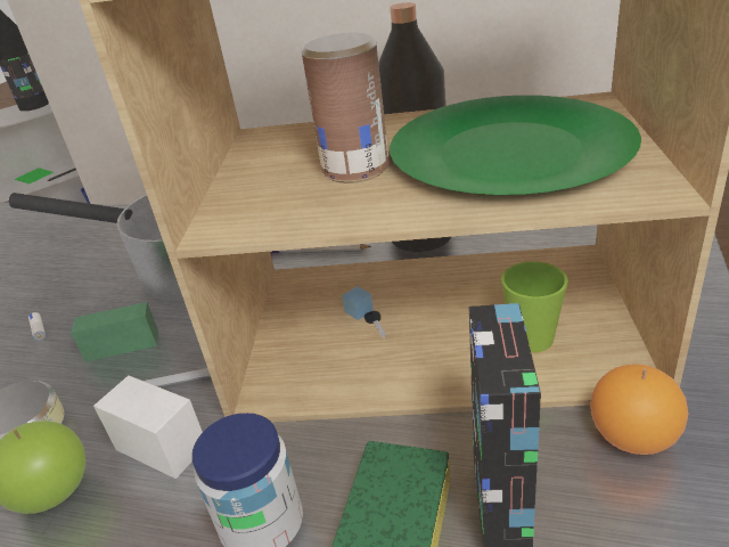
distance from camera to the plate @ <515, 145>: 0.61 metres
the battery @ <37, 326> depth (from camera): 0.80 metres
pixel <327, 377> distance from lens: 0.67 metres
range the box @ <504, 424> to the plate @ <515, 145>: 0.31 metres
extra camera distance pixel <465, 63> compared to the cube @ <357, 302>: 0.40 metres
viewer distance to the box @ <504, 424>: 0.41 metres
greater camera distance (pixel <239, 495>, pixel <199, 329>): Pixel <199, 329>
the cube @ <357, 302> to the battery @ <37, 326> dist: 0.42 metres
